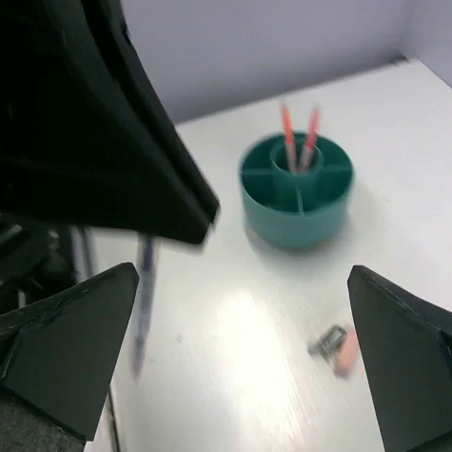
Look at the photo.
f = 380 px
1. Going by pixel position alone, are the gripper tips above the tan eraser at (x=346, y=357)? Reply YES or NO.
YES.
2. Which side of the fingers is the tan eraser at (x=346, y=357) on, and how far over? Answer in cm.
Close to 11.1 cm to the right.
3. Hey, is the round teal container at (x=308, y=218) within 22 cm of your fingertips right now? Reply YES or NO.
NO.
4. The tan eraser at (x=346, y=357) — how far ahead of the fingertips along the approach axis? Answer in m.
0.080 m more.
